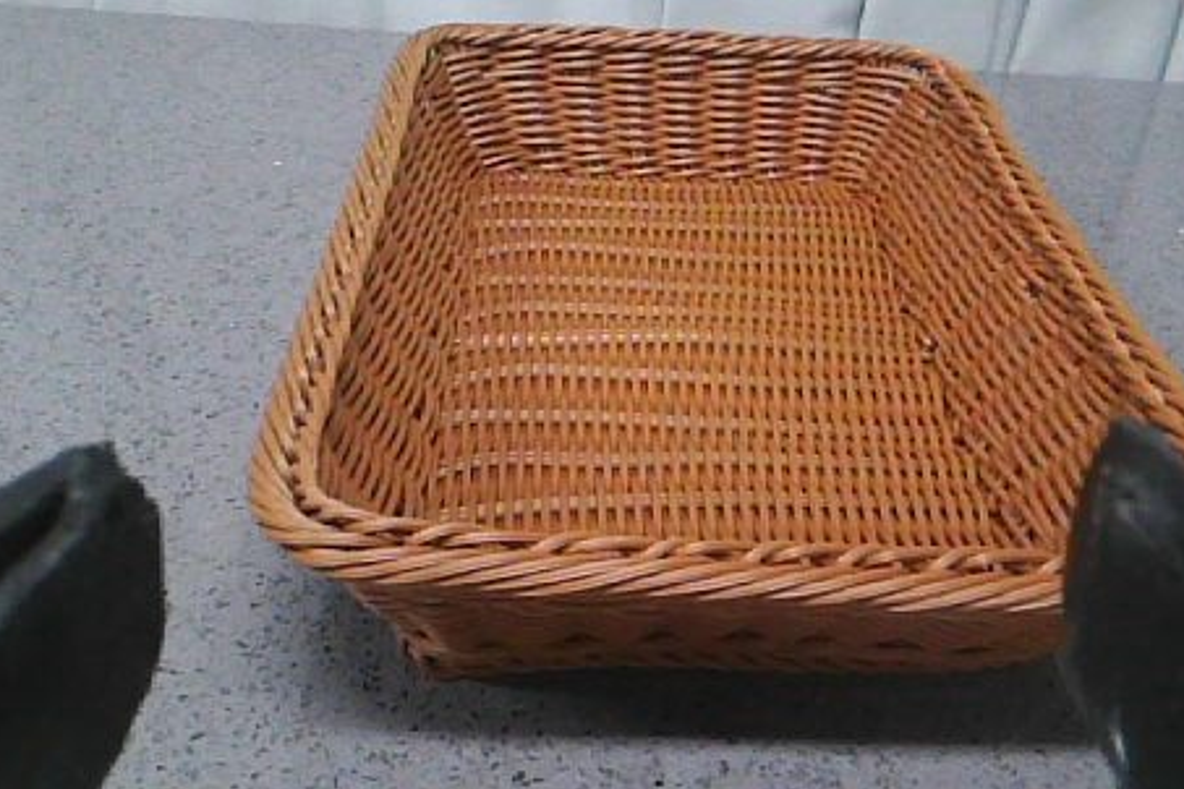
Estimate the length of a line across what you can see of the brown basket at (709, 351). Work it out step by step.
Real size: about 24.0 cm
Opposite edges: (291, 350), (1156, 350)
Apparent size = 1156 - 291 = 865 px
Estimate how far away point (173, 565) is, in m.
0.354
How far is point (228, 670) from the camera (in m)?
0.325
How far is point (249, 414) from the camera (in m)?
0.414
